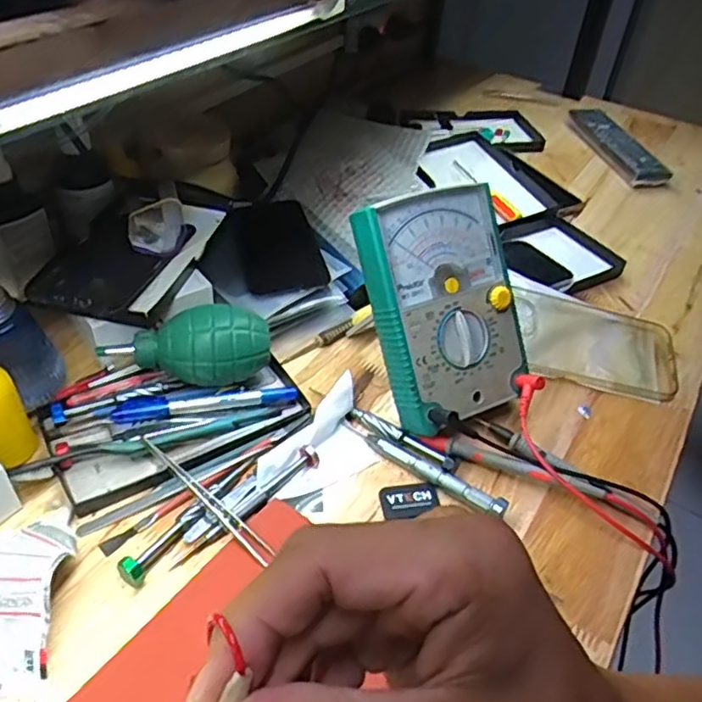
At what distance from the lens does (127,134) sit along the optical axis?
24.79 inches

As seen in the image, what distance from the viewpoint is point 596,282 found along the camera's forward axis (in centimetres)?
62.6

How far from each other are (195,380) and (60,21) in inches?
11.25

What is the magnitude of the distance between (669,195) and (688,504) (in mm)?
840

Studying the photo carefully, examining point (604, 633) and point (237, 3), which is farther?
point (604, 633)

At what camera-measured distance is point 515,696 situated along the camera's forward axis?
158mm

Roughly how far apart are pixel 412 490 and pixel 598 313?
0.260 metres

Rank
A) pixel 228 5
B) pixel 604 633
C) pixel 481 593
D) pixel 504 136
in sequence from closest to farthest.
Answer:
pixel 481 593, pixel 228 5, pixel 604 633, pixel 504 136

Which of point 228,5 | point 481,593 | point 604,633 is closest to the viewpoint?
point 481,593

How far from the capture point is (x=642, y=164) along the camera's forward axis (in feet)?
2.662

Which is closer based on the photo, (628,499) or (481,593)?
(481,593)

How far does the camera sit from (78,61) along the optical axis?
0.224 metres

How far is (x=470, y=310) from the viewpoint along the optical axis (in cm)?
46.5

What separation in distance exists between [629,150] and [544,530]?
594mm

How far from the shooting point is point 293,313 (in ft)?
1.788

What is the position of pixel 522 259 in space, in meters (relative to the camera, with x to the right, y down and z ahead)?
(0.179, -0.095, 0.672)

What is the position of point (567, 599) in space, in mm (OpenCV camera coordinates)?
(132, 152, 394)

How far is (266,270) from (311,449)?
0.181 m

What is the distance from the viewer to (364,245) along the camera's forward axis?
1.463ft

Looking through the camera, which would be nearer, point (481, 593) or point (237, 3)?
point (481, 593)

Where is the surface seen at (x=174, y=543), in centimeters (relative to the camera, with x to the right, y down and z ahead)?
(-10.9, 11.9, 39.9)

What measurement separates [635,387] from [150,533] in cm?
38.9

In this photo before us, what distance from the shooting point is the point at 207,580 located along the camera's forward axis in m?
0.387
